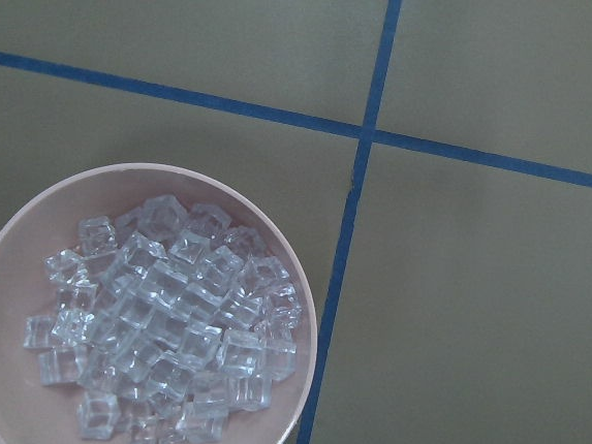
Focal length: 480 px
> Tell me the width of the ice located at (99, 408) in the real world. I need it in centimetres. Round it.
3cm
> Give me the depth of the pink bowl. I need it in centimetres. Round it.
30cm
> the depth at the ice located at (99, 408) in centimetres? Round it.
32cm
